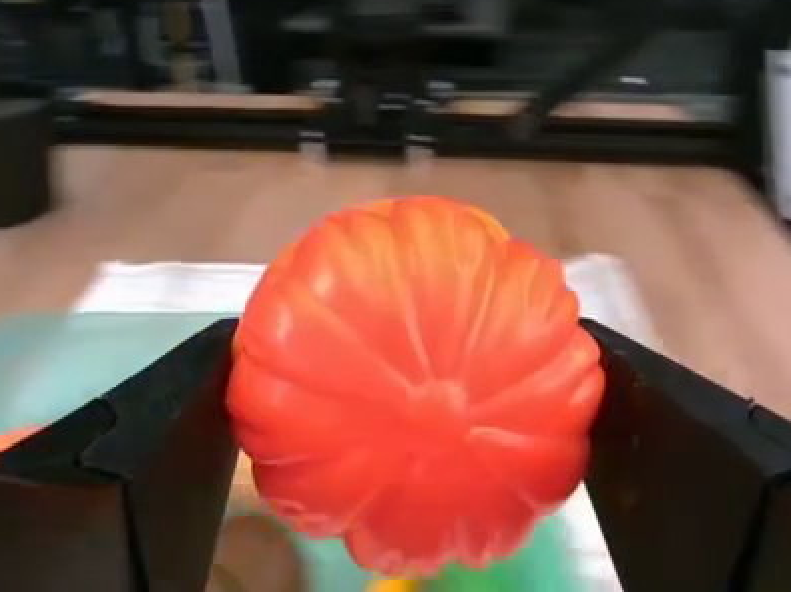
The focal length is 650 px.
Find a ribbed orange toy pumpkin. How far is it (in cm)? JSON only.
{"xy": [414, 394], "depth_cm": 7.3}
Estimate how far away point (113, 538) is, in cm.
6.2
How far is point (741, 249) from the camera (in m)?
0.500
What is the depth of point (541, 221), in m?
0.543
